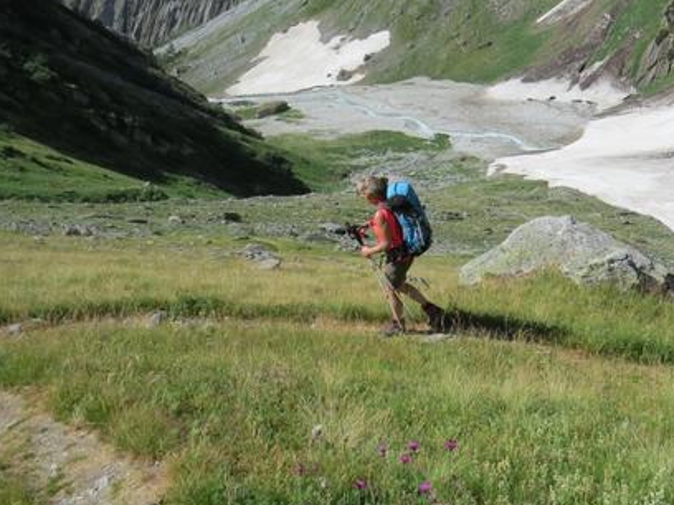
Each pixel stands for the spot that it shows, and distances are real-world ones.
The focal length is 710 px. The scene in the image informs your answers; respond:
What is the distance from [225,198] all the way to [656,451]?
57.2 metres

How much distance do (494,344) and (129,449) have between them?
655 cm

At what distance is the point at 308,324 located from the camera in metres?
13.4

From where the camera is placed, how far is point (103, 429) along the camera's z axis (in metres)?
6.86

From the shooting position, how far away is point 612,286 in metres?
16.0

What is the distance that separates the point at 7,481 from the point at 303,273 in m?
16.9

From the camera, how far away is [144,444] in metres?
6.26

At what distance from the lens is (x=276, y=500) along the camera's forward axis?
509cm

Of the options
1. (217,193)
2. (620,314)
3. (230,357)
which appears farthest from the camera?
(217,193)

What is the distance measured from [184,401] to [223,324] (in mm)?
5291

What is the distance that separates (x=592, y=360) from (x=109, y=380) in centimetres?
773

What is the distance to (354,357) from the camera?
9.43m

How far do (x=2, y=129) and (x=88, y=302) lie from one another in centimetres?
4707

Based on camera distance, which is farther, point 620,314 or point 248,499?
point 620,314

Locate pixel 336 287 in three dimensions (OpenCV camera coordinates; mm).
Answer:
(-7, 860, 17065)

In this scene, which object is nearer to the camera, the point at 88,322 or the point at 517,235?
the point at 88,322

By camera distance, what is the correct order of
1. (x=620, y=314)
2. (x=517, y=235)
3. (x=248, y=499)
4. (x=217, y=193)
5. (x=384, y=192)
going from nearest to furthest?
1. (x=248, y=499)
2. (x=384, y=192)
3. (x=620, y=314)
4. (x=517, y=235)
5. (x=217, y=193)

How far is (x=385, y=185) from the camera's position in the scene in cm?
1197

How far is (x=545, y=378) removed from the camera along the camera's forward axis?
8.87 meters

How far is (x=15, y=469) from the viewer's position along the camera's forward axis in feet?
21.5

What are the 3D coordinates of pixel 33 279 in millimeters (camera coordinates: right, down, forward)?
(-6917, 653, 16878)

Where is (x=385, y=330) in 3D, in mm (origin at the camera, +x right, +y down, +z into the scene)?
(858, 1376, 12349)

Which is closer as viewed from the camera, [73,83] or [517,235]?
[517,235]
